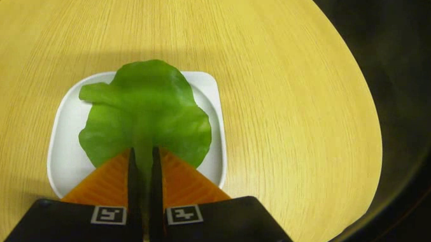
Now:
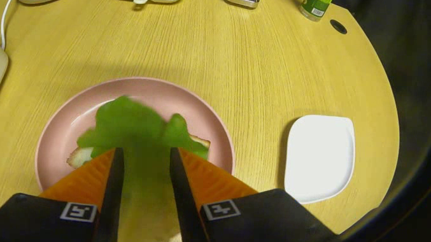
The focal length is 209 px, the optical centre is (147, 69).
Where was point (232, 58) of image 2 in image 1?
[43, 23]
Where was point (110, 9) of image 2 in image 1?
out of view
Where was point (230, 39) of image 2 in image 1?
[54, 5]
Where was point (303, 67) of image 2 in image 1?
[137, 14]
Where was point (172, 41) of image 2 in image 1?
[2, 21]
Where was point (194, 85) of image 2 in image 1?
out of view
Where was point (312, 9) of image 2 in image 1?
out of view
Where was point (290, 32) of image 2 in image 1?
out of view
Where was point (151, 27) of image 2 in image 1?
out of view
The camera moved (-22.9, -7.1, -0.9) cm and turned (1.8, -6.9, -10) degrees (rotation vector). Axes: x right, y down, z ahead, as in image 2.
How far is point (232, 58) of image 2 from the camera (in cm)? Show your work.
In image 1: (43, 23)
Lens distortion: too large to triangulate
Estimated depth ≈ 29.4 cm
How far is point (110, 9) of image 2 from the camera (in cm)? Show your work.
In image 1: out of view, so can't triangulate
Estimated depth ≈ 38.8 cm
